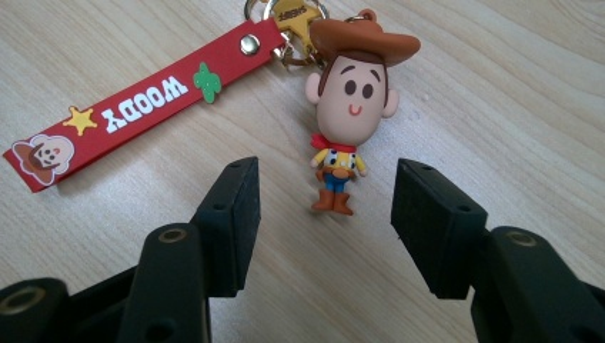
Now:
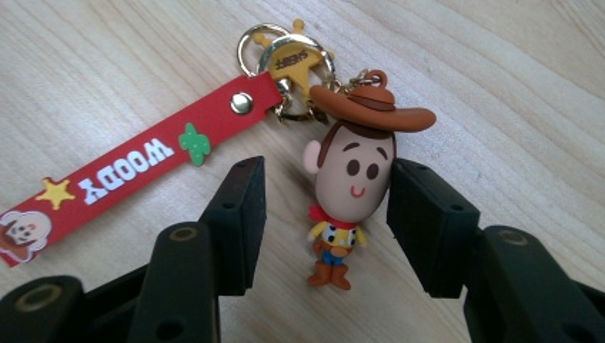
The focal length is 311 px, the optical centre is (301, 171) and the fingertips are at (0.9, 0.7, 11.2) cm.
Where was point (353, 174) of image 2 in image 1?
[350, 94]
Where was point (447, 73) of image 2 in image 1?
[429, 28]
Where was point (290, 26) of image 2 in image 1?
out of view
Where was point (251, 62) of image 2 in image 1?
[257, 19]
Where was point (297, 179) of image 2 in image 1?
[300, 119]
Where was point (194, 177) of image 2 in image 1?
[206, 119]
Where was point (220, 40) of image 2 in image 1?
[230, 3]
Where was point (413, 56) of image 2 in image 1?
[398, 14]
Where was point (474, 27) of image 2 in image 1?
out of view
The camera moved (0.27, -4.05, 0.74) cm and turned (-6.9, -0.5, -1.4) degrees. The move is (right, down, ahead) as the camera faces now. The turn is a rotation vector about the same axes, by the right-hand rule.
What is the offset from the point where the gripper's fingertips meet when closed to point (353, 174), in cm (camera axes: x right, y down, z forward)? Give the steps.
Same point in image 1: (350, 94)
Lens distortion: small
With the camera's turn undone = (350, 94) rotated by (6.9, 0.5, 1.4) degrees = (357, 54)
Parallax in y = 54 - 174 = -120 px
Pixels from centre = 54 - 171 = -117 px
Depth = (focal length × move down - pixels from centre × move ahead) / parallax = (311 × (-4.05) - (-117) × 0.74) / (-120) = (-1259.55 - (-86.58)) / (-120) = -1172.97 / (-120) = 9.8 cm
Right of the camera = (x - centre x) × depth / focal length = (353 - 301) × 9.8 / 311 = 1.6 cm
Down from the camera = (y - centre y) × depth / focal length = (174 - 171) × 9.8 / 311 = 0.1 cm
From the fingertips = (right, down, depth) - fingertips = (1.6, 0.1, 9.8) - (0.9, 0.7, 11.2) = (0.7, -0.6, -1.4) cm
Between the fingers? yes
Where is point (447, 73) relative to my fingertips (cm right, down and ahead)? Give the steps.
Same point in image 1: (429, 28)
Lens distortion: small
With the camera's turn undone = (429, 28) rotated by (6.9, 0.5, 1.4) degrees = (445, -17)
Parallax in y = -17 - 73 = -90 px
Pixels from centre = -17 - 171 = -188 px
Depth = (focal length × move down - pixels from centre × move ahead) / parallax = (311 × (-4.05) - (-188) × 0.74) / (-90) = (-1259.55 - (-139.12)) / (-90) = -1120.43 / (-90) = 12.4 cm
Right of the camera = (x - centre x) × depth / focal length = (447 - 301) × 12.4 / 311 = 5.8 cm
Down from the camera = (y - centre y) × depth / focal length = (73 - 171) × 12.4 / 311 = -3.9 cm
From the fingertips = (right, down, depth) - fingertips = (5.8, -3.9, 12.4) - (0.9, 0.7, 11.2) = (4.9, -4.6, 1.2) cm
Between the fingers? no
